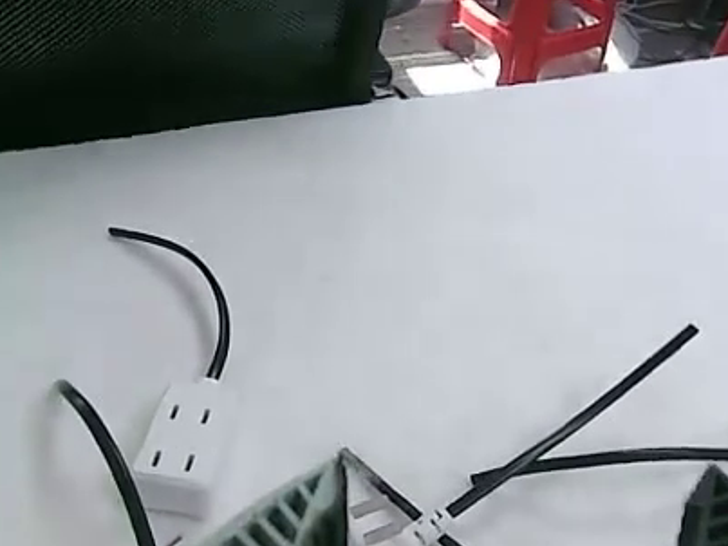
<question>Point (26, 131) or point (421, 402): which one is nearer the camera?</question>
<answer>point (421, 402)</answer>
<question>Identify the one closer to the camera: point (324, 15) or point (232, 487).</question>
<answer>point (232, 487)</answer>
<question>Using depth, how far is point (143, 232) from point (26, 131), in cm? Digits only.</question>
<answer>14.3</answer>
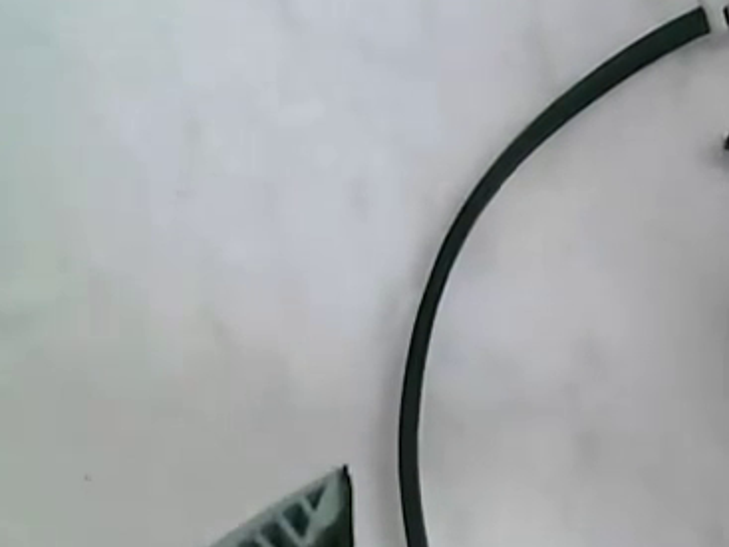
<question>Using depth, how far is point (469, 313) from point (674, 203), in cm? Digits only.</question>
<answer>4.1</answer>
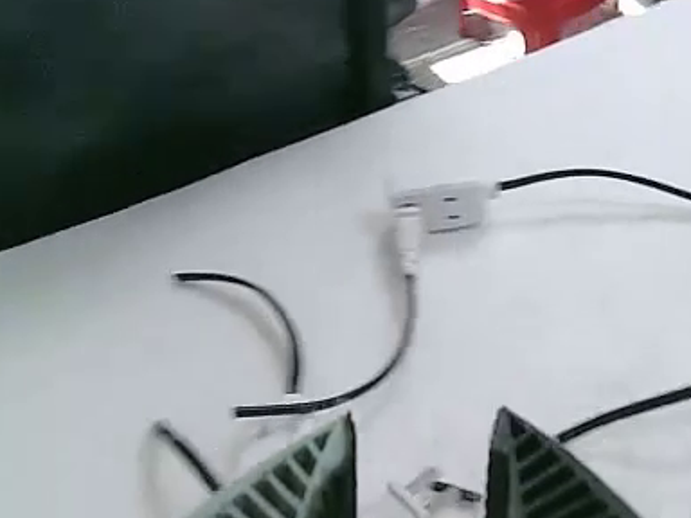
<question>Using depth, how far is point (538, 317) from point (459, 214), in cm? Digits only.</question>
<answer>8.3</answer>
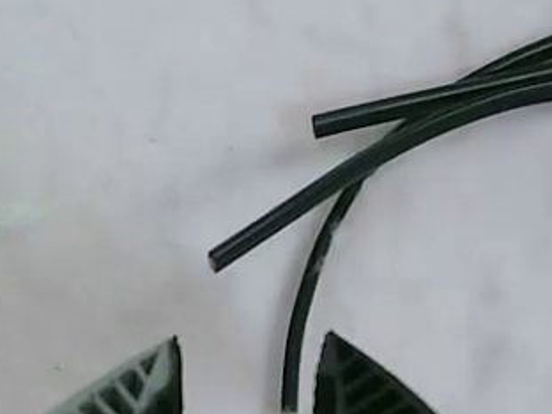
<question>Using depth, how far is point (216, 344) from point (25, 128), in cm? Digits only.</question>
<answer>6.9</answer>
